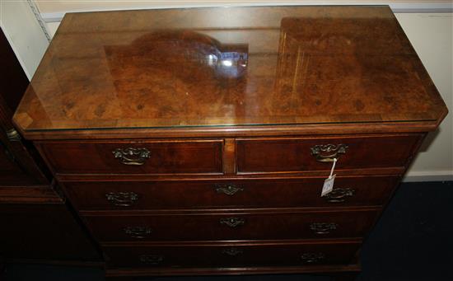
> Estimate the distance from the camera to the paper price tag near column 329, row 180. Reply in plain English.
From the lens, the paper price tag near column 329, row 180 is about 117.1 centimeters away.
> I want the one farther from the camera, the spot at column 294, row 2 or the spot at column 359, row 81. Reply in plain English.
Between the spot at column 359, row 81 and the spot at column 294, row 2, the one that lies farther from the camera is the spot at column 294, row 2.
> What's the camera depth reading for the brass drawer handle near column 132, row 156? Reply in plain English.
The camera's distance to the brass drawer handle near column 132, row 156 comes out to 111.4 centimeters.
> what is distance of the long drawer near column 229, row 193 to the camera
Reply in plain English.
From the look of it, the long drawer near column 229, row 193 is 120.6 centimeters from the camera.
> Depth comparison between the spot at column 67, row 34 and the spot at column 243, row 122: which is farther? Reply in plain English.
Between the spot at column 67, row 34 and the spot at column 243, row 122, the greater distance from the camera belongs to the spot at column 67, row 34.
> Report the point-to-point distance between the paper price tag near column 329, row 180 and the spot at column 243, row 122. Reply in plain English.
The vector from the paper price tag near column 329, row 180 to the spot at column 243, row 122 has a length of 27.6 centimeters.
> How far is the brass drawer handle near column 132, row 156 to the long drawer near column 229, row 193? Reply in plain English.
A straight line from the brass drawer handle near column 132, row 156 to the long drawer near column 229, row 193 would be 25.3 centimeters long.
